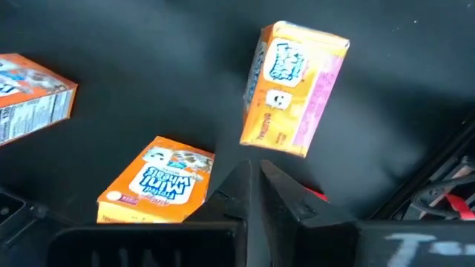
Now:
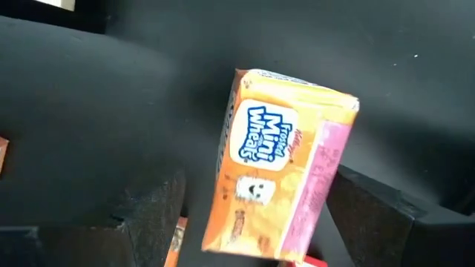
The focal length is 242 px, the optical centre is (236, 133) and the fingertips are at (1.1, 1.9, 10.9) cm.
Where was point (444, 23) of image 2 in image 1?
out of view
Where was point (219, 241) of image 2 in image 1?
[252, 136]
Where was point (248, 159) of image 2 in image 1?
[275, 78]
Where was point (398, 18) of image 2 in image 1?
out of view
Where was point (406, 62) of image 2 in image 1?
[407, 28]
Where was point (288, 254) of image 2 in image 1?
[296, 147]
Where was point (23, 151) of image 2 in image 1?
[87, 95]
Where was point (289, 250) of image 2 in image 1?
[297, 144]
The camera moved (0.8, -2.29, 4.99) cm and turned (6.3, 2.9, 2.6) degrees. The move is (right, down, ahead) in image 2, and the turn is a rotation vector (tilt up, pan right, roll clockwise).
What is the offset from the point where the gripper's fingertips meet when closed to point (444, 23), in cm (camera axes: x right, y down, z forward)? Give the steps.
In image 1: out of view, so can't triangulate
Depth by eye ≈ 18.2 cm
Right of the camera ≈ 15.9 cm
Down from the camera ≈ -8.4 cm
From the fingertips = (right, down, depth) - fingertips = (15.9, -8.4, 18.2) - (1.1, 1.9, 10.9) = (14.8, -10.3, 7.3) cm
Would the fingertips close on that exact spot? no
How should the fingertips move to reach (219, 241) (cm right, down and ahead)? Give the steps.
In image 1: (252, 136)
Lens distortion: small
With the camera's turn undone = (252, 136) rotated by (-6.3, -2.9, -2.6) degrees = (241, 162)
Shift in y = 162 - 241 = -79 px
Pixels from centre = 162 - 133 = 29 px
Depth = (focal length * move down - pixels from centre * move ahead) / shift = (242 * (-2.29) - 29 * 4.99) / (-79) = (-554.18 - 144.71) / (-79) = -698.89 / (-79) = 8.8 cm
Right of the camera = (x - centre x) * depth / focal length = (219 - 236) * 8.8 / 242 = -0.6 cm
Down from the camera = (y - centre y) * depth / focal length = (241 - 133) * 8.8 / 242 = 3.9 cm
From the fingertips = (right, down, depth) - fingertips = (-0.6, 3.9, 8.8) - (1.1, 1.9, 10.9) = (-1.7, 2.0, -2.1) cm
Would the fingertips close on that exact spot? maybe
